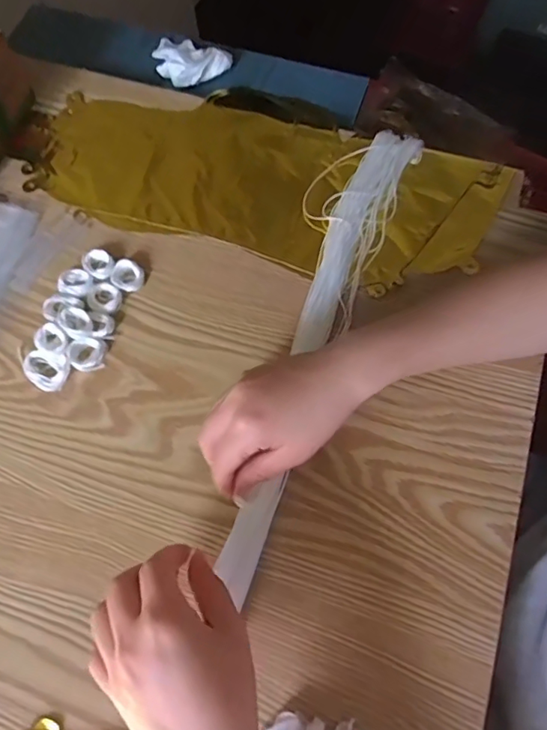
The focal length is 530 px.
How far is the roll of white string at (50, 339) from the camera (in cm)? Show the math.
Opposite edges: (33, 339), (67, 339)
Actual size ≈ 2.7 cm
Apparent size = 67 - 33 = 34 px
Distance from the camera = focal length · actual size / apparent size = 530 · 2.7 / 34 = 42.1 cm
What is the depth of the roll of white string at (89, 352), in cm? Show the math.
Opposite edges: (66, 351), (106, 351)
Actual size ≈ 3.1 cm
Apparent size = 106 - 66 = 40 px
Distance from the camera = focal length · actual size / apparent size = 530 · 3.1 / 40 = 41.1 cm
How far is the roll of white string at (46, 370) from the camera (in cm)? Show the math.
Opposite edges: (22, 369), (70, 369)
Actual size ≈ 3.7 cm
Apparent size = 70 - 22 = 48 px
Distance from the camera = focal length · actual size / apparent size = 530 · 3.7 / 48 = 40.9 cm
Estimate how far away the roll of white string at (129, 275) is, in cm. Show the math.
Opposite edges: (112, 268), (144, 283)
Actual size ≈ 2.9 cm
Apparent size = √((144 - 112)² + (283 - 268)²) = 35 px
Distance from the camera = focal length · actual size / apparent size = 530 · 2.9 / 35 = 43.9 cm
